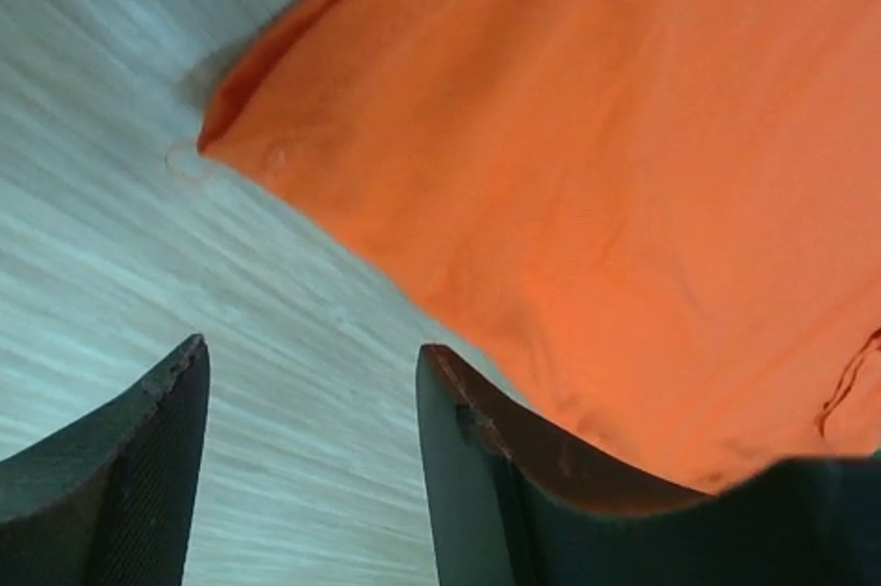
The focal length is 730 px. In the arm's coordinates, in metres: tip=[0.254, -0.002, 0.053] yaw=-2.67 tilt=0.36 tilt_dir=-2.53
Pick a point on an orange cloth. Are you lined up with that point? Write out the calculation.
Orange cloth: pixel (605, 97)
Where the gripper would land: (255, 214)
Offset right in the image ~ 0.092 m
Offset up in the image ~ 0.016 m
Image right, in the arm's axes = (cos(yaw), sin(yaw)) = (cos(-2.67), sin(-2.67)) = (-0.891, -0.454)
Image up, in the arm's axes = (-sin(yaw), cos(yaw)) = (0.454, -0.891)
Move = offset right * image right + offset up * image up = 0.092 * (-0.891, -0.454) + 0.016 * (0.454, -0.891) = (-0.075, -0.056) m
Target = tip + move = (0.254, -0.002) + (-0.075, -0.056) = (0.179, -0.058) m
Distance to move = sqrt((-0.075)**2 + (-0.056)**2) = 0.094 m
Lined up (within 0.02 m)? 0.094 >= 0.02, so no
